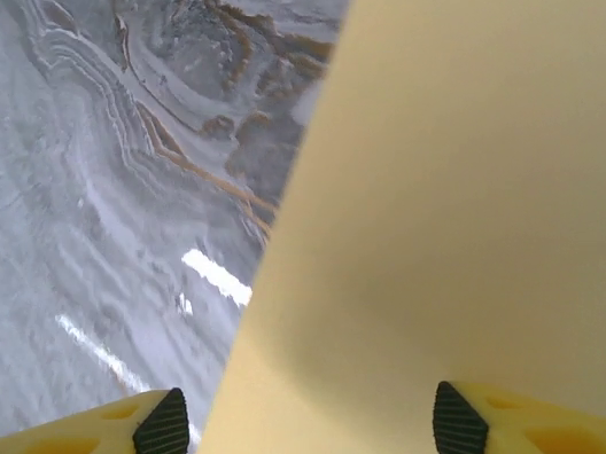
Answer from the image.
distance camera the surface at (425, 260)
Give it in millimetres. 107 millimetres, roughly.
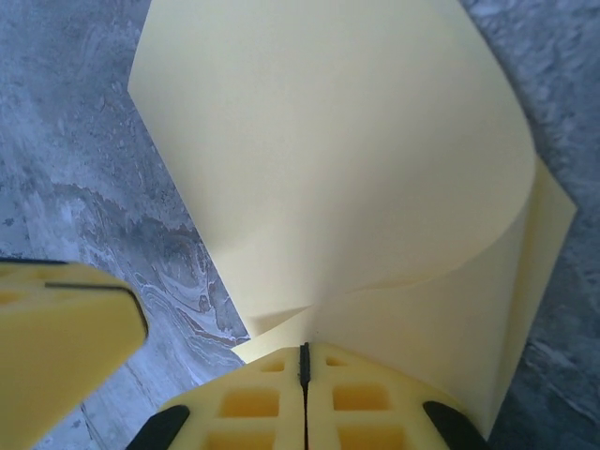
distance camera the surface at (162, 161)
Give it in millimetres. 131 millimetres, roughly.
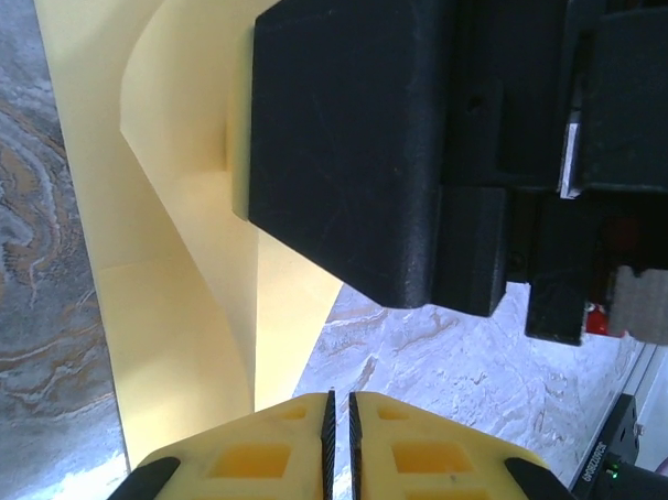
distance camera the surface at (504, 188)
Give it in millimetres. 62 millimetres, roughly.
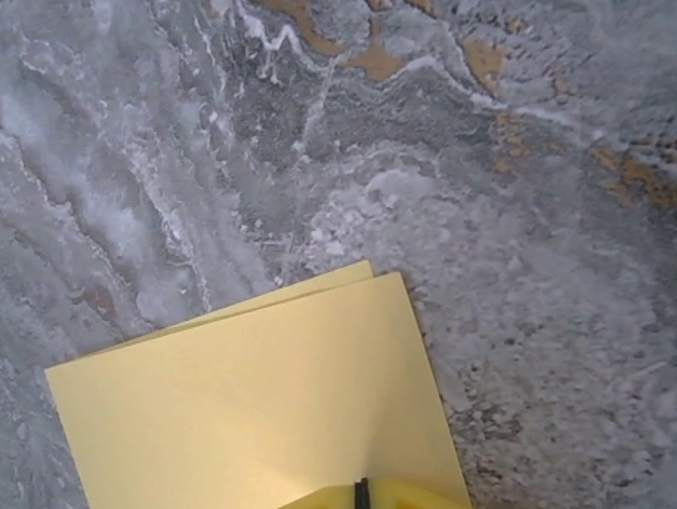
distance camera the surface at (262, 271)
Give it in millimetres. 99 millimetres, roughly.
